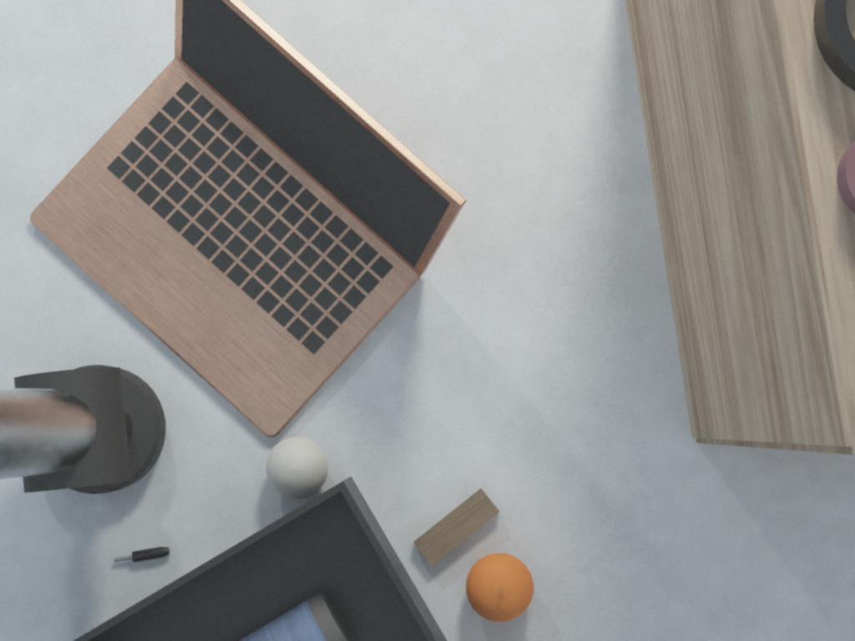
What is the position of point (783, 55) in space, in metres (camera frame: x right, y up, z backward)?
(0.214, 0.160, -0.850)

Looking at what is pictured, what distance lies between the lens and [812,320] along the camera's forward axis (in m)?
0.866

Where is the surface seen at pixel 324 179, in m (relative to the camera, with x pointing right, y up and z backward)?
(-0.095, 0.130, -1.303)

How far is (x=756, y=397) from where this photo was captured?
3.424 ft

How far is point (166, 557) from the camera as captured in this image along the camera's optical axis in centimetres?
131.5

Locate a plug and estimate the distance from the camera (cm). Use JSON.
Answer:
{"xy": [145, 554], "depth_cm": 130.4}

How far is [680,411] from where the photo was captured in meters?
1.324

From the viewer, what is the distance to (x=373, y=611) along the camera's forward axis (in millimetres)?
1308

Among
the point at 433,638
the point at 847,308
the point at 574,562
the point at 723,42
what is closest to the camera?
the point at 847,308

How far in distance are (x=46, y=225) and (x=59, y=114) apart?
0.109m

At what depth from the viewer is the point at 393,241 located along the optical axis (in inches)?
51.17

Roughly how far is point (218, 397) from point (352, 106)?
0.333 meters

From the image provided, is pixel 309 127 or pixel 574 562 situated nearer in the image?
pixel 309 127

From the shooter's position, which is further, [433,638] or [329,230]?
[329,230]

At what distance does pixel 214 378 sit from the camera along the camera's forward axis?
1.315 meters

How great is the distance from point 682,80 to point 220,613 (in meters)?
0.634

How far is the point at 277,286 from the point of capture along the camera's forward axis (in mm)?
1320

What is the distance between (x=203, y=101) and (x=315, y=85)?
0.211 metres

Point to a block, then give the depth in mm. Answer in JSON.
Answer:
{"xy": [456, 527], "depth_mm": 1302}
